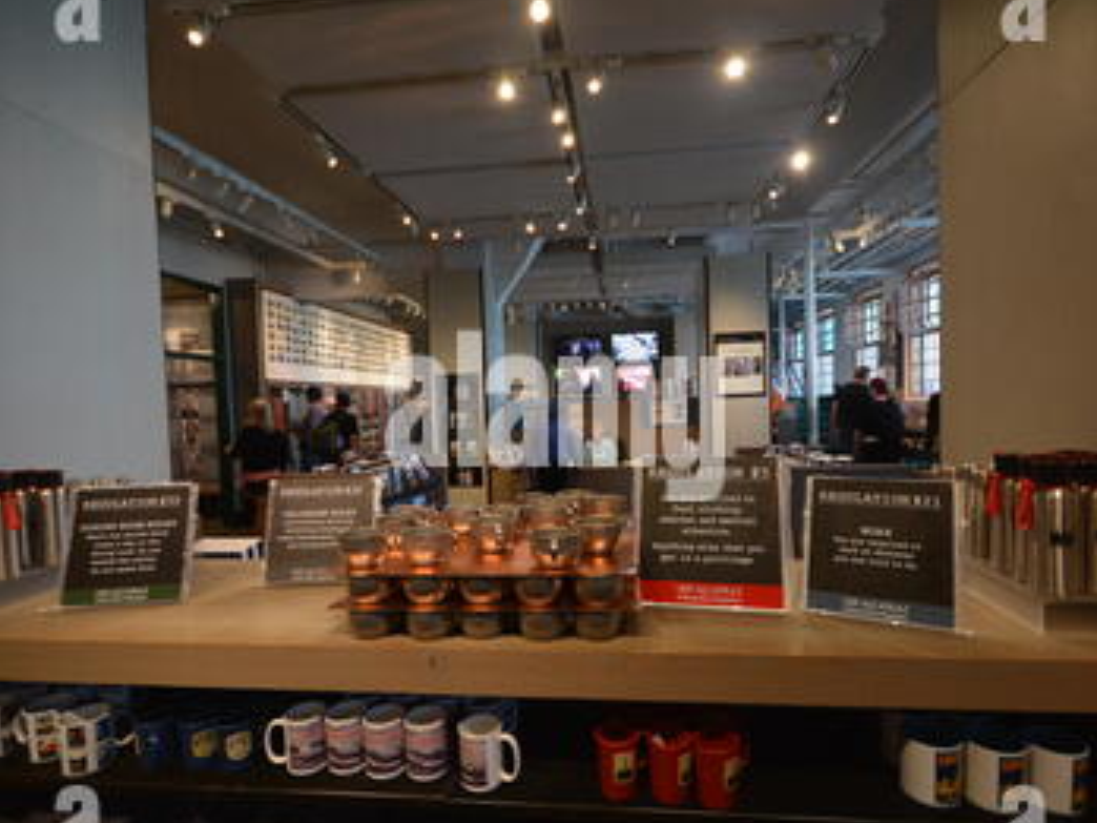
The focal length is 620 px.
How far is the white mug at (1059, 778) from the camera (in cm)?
115.3
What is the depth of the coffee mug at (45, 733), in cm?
142.2
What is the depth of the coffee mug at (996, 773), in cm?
116.8
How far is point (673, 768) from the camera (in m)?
1.24
